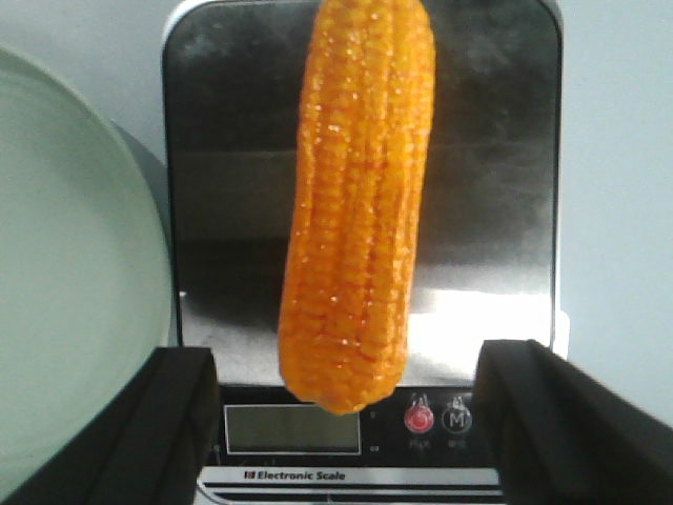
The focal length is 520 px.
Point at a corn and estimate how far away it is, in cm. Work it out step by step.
Position in the image: (368, 94)
Edges: (296, 198), (418, 210)
Size in the image = √((418 - 296)² + (210 - 198)²) = 123 px
Actual size ≈ 3.5 cm
Distance from the camera = focal length · actual size / size in the image = 520 · 3.5 / 123 = 14.8 cm
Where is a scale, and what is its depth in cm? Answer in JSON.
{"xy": [412, 447], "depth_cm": 20.8}
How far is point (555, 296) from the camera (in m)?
0.185
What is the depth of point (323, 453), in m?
0.211
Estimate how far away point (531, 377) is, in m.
0.097
